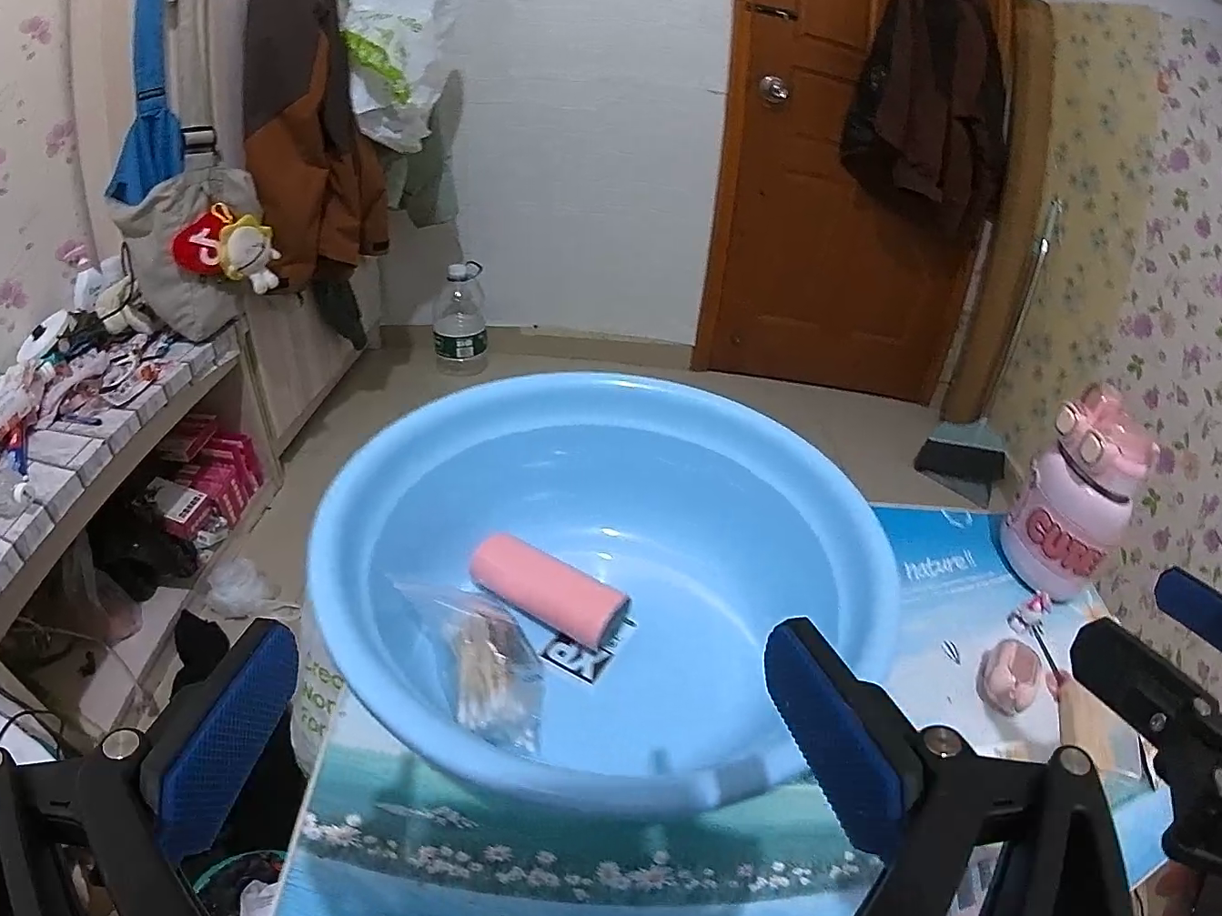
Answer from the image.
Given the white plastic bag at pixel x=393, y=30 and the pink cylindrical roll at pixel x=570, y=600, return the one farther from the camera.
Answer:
the white plastic bag
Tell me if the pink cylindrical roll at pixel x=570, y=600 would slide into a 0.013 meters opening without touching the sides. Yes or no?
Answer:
no
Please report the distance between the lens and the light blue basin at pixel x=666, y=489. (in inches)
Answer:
around 12.9 inches
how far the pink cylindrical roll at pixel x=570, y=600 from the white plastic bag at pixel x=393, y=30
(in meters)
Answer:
around 1.060 meters
